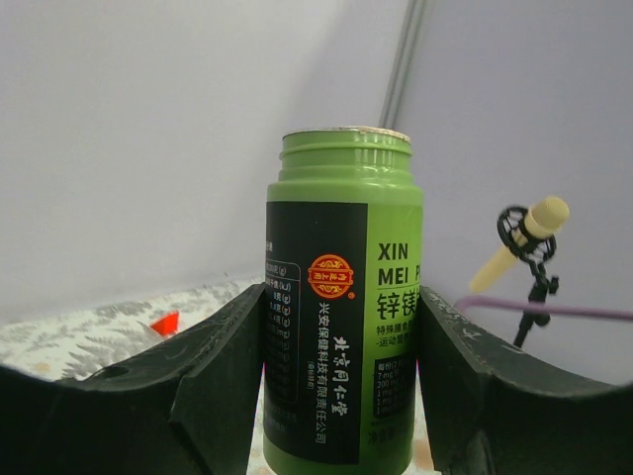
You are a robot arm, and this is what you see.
Of the point at (x=321, y=341) and the point at (x=177, y=261), the one farther from the camera is the point at (x=177, y=261).
The distance from the camera to the point at (x=314, y=304) comes out to 11.4 centimeters.
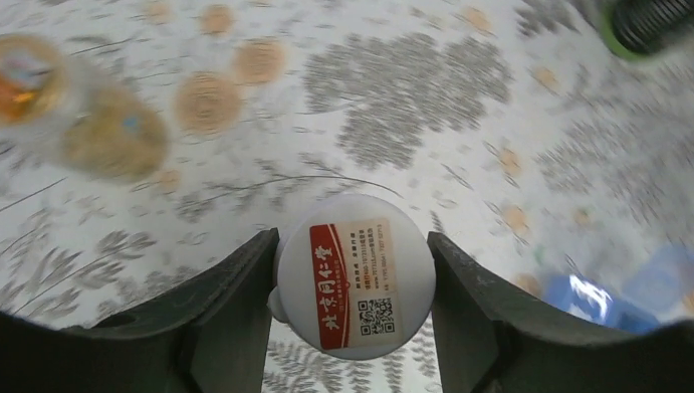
Of the point at (x=155, y=219) and the point at (x=183, y=309), the one farther from the camera is the point at (x=155, y=219).
The distance from the camera to the point at (x=329, y=25) comes out to 27.3 centimeters.
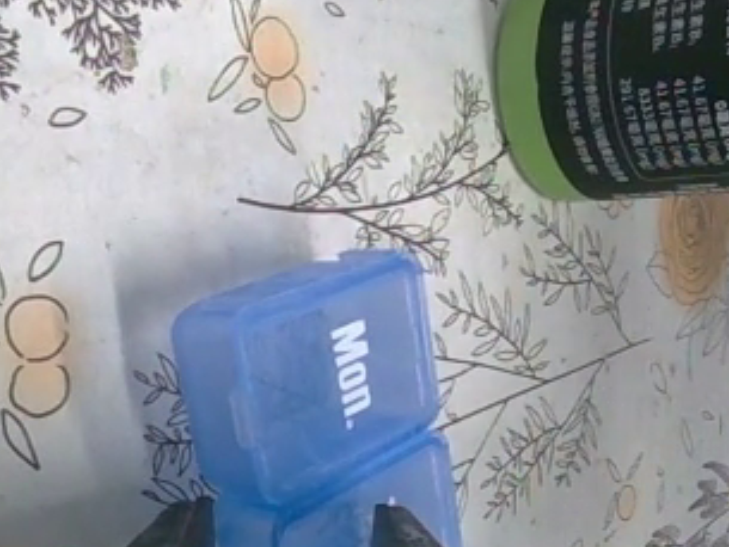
Of the point at (x=421, y=392) and the point at (x=280, y=459), the one farther from the camera is the point at (x=421, y=392).
The distance from the camera to the point at (x=106, y=438) comes out to 14.3 centimeters.
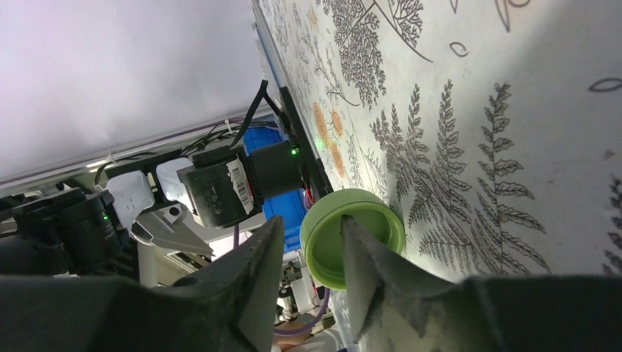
Of the point at (x=301, y=295) and the point at (x=136, y=206), the one farther from the camera is the point at (x=301, y=295).
The distance from the camera to the point at (x=183, y=75) comes out to 60.1 centimeters.
